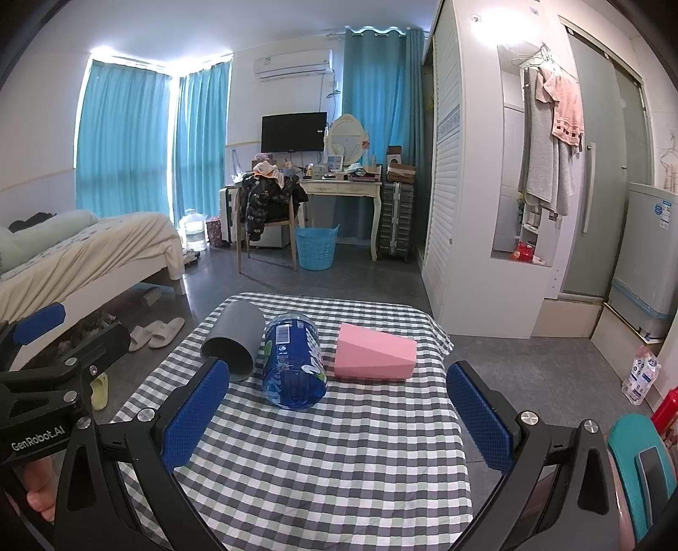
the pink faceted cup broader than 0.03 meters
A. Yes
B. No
A. Yes
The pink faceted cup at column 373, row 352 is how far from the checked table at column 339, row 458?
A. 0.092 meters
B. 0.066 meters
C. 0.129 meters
C. 0.129 meters
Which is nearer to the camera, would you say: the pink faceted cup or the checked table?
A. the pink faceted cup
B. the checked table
B. the checked table
